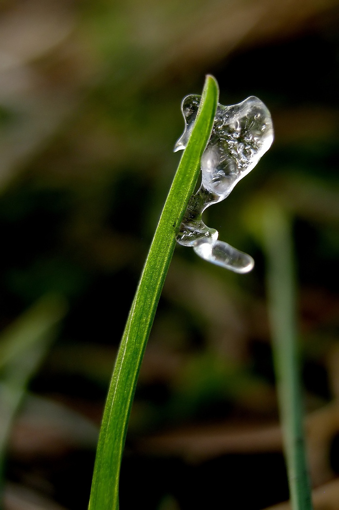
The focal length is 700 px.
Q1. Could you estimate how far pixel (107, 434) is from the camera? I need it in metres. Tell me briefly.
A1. Looks like 0.080 meters.

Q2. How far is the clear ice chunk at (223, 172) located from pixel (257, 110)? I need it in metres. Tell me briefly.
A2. About 0.009 meters.

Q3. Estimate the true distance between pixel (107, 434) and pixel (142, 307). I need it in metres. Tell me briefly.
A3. 0.015 meters or so.

